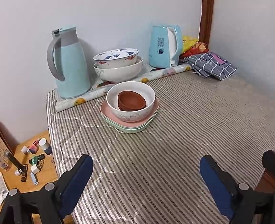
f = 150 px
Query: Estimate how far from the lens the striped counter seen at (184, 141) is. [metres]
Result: About 0.341m
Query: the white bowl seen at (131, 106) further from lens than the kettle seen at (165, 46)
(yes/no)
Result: No
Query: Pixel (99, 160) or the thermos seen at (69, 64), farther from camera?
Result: The thermos seen at (69, 64)
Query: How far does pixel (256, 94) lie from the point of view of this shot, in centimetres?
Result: About 52.2cm
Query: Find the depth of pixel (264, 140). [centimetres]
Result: About 32.3cm
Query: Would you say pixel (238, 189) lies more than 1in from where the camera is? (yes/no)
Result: Yes
